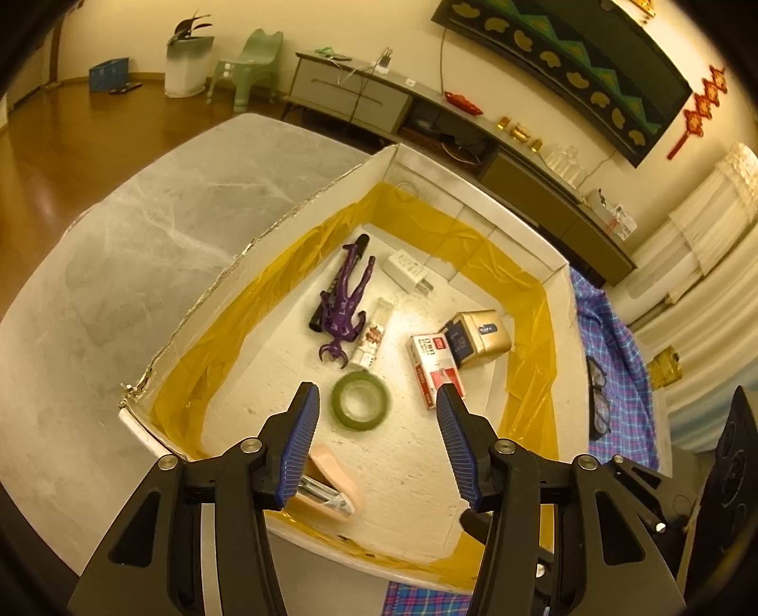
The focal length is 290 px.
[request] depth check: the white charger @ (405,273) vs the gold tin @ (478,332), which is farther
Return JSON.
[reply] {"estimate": "white charger"}
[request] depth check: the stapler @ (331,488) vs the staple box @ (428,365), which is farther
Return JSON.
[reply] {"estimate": "staple box"}
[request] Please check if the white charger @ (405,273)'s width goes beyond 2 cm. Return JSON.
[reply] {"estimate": true}
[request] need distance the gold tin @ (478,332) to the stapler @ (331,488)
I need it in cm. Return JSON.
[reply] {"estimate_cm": 18}
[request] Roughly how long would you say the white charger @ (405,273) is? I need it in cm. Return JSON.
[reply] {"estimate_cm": 6}
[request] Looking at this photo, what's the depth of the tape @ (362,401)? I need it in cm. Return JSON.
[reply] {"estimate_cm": 23}
